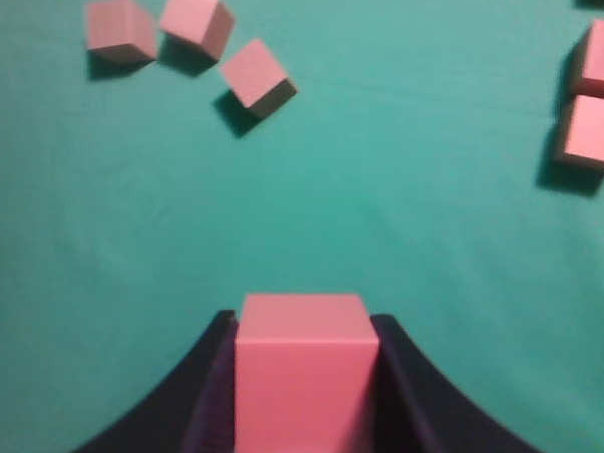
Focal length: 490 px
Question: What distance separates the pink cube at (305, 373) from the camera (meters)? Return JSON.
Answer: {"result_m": 0.105}

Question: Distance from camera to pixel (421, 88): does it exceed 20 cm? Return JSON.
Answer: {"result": true}

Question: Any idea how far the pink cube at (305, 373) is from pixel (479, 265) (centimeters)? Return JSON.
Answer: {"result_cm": 20.4}

